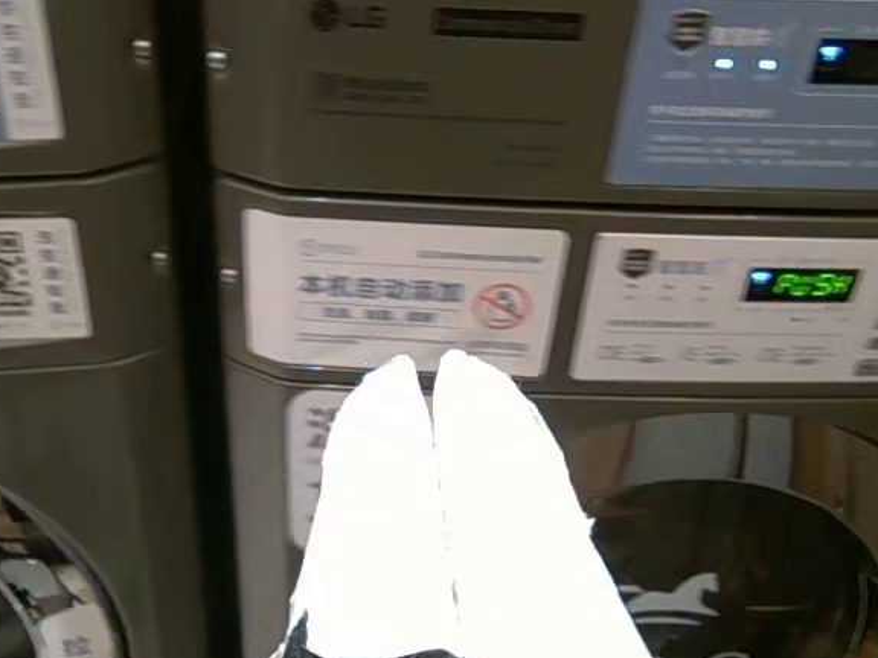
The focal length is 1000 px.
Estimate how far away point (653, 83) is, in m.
0.518
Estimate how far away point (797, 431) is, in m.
0.678
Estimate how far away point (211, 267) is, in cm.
67.5
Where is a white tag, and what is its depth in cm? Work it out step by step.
Position in the image: (366, 290)
Opposite edges: (244, 284), (557, 306)
Apparent span = √((557 - 244)² + (306 - 284)²) = 314 px
Real span ≈ 19.2 cm
Distance = focal length · real span / apparent span = 1000 · 19.2 / 314 = 61.1 cm
